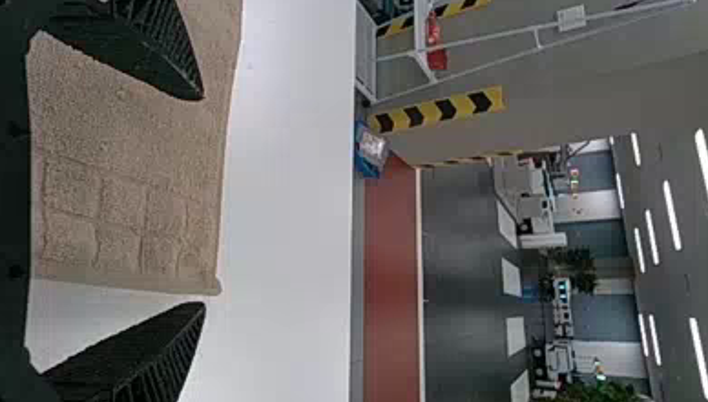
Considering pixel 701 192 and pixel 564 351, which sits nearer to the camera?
pixel 701 192

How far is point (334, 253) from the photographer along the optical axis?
450 millimetres

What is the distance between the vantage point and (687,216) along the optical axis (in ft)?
19.680

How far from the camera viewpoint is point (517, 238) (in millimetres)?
8004

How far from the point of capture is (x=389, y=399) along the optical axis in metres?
2.388

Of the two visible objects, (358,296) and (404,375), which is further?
(404,375)

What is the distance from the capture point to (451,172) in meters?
4.165

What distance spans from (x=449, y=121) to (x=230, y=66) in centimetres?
205.5

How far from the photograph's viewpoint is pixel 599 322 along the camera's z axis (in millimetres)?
11210

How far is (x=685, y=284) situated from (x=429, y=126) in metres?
6.768

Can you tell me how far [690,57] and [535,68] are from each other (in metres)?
0.616

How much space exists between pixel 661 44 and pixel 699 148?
445.9cm

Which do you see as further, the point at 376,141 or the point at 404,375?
the point at 404,375

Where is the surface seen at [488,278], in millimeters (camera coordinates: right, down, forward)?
(1740, 1006, 5101)

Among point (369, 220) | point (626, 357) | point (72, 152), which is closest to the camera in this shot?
point (72, 152)

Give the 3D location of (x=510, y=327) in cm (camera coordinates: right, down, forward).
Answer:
(240.3, 195.4, 603.9)

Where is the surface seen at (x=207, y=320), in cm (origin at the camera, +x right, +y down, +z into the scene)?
(-10.7, 8.8, 29.2)

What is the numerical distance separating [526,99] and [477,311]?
3074 mm

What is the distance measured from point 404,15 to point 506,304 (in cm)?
490.5

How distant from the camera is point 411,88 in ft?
7.454

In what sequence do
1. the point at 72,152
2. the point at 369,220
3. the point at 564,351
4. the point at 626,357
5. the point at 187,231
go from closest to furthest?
the point at 72,152
the point at 187,231
the point at 369,220
the point at 564,351
the point at 626,357

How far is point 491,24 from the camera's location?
215.0 centimetres

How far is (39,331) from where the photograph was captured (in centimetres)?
20.3
